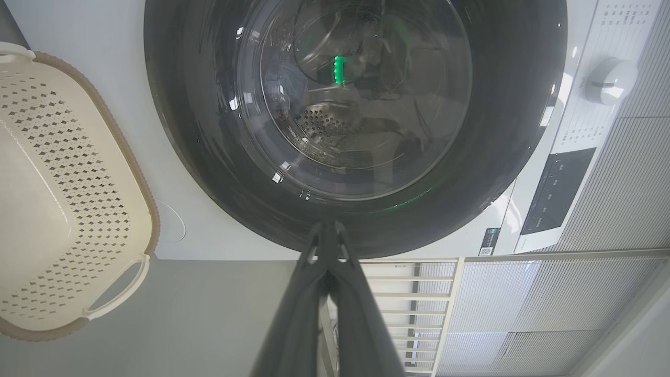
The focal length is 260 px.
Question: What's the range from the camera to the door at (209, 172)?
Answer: 33.6 cm

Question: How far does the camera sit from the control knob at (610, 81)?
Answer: 27.7 cm

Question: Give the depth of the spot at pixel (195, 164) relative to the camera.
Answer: 33.0 cm

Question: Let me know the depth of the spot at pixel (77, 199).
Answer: 37.1 cm

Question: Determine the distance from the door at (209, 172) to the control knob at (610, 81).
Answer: 50.5 cm

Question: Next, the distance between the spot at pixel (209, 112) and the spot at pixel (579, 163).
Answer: 51.4 cm

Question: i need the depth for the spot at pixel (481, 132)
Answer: 30.4 cm

